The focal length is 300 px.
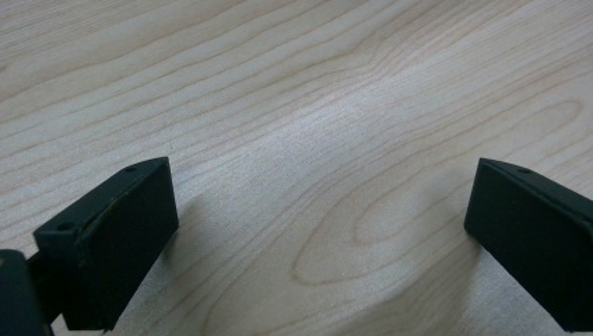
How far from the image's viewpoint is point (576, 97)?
7.8cm

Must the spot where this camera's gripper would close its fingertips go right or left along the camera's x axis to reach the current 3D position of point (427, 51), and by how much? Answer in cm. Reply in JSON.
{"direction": "right", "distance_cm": 2.6}

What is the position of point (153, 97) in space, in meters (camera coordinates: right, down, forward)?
(-0.036, -0.018, 0.076)

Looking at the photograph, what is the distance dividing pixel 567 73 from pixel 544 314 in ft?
0.209

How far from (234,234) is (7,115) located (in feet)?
0.209

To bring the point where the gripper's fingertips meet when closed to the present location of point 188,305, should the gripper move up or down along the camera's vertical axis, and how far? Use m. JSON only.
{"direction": "down", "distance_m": 0.018}

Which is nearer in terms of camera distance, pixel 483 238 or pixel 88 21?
pixel 483 238

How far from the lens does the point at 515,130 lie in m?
0.073

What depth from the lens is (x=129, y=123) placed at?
0.237 feet

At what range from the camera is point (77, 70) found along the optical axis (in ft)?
0.259

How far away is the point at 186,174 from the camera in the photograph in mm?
67

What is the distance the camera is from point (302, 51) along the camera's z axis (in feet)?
0.271

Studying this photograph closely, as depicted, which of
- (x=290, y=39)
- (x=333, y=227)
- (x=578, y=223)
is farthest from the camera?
(x=290, y=39)

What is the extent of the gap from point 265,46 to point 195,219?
5.0 cm

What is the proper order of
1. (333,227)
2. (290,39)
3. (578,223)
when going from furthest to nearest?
1. (290,39)
2. (333,227)
3. (578,223)

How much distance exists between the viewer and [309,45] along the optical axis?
84mm

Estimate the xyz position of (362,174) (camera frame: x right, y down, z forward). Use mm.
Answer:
(15, 1, 68)

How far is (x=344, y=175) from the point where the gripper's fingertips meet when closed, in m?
0.047

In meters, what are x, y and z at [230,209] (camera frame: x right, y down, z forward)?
(-0.014, 0.009, 0.064)

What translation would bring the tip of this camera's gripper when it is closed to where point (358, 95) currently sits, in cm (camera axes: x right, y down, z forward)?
(0.6, -2.6, -3.7)

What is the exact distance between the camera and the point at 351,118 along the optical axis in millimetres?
74

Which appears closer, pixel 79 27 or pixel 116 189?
pixel 116 189

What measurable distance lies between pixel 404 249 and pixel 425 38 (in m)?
0.060

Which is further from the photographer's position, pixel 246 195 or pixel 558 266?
pixel 246 195

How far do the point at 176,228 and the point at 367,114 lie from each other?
0.050 metres

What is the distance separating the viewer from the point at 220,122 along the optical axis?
0.073 m
